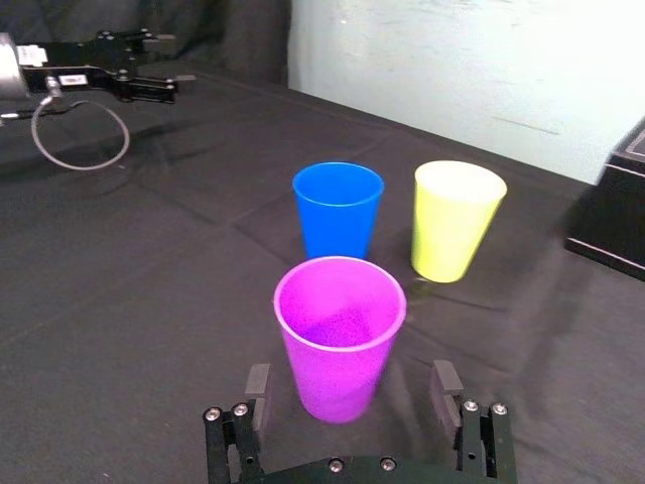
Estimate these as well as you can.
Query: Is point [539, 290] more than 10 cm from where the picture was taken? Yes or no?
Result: yes
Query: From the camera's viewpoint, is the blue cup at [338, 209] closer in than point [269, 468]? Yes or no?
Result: no
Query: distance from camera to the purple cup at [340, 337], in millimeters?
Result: roughly 244 mm
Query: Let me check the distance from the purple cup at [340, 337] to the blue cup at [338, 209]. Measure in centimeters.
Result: roughly 8.3 cm
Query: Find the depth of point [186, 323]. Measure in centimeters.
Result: roughly 28.7 cm
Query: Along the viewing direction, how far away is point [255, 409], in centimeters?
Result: roughly 15.3 cm
